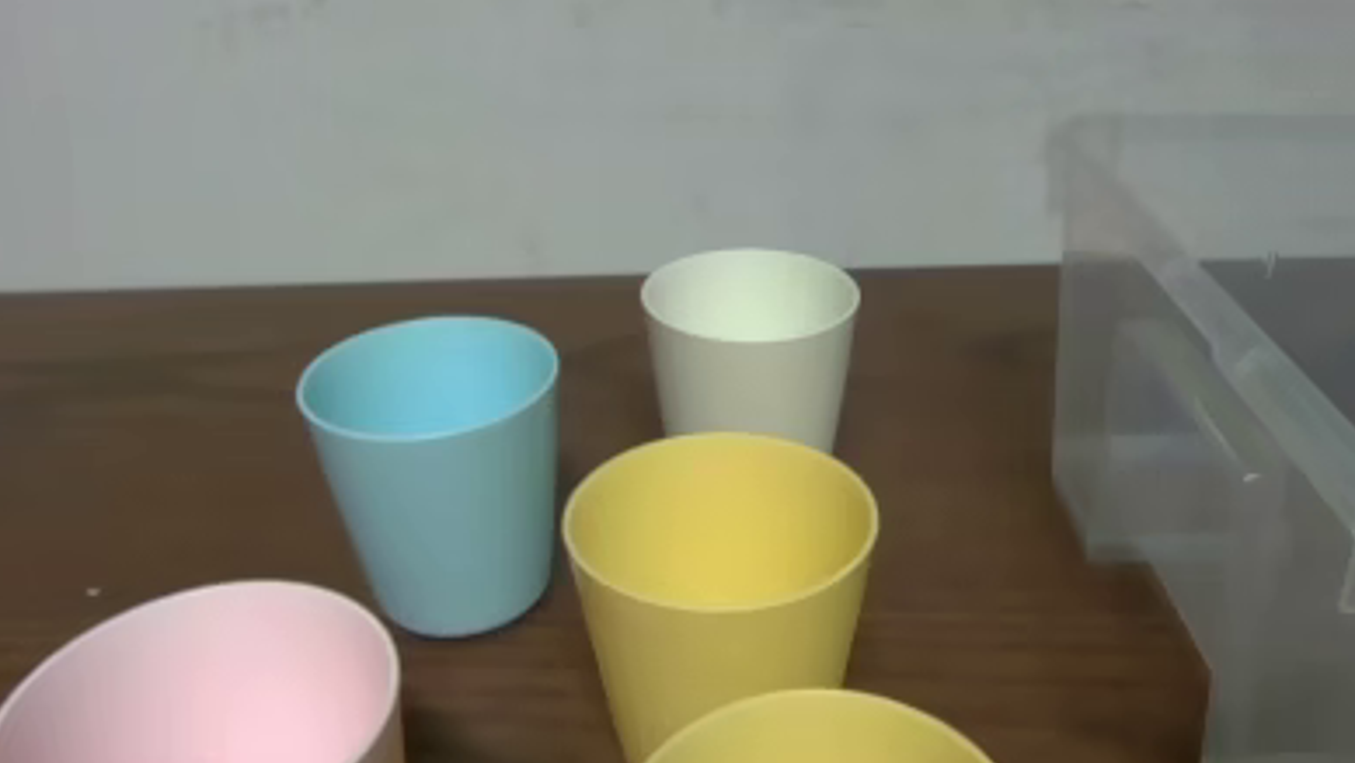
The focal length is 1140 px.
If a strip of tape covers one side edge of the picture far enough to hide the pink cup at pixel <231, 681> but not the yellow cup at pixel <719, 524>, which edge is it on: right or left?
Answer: Left
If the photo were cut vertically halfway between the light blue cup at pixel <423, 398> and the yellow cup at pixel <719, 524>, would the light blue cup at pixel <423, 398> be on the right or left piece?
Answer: Left
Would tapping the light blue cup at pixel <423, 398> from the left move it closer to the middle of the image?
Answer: Yes
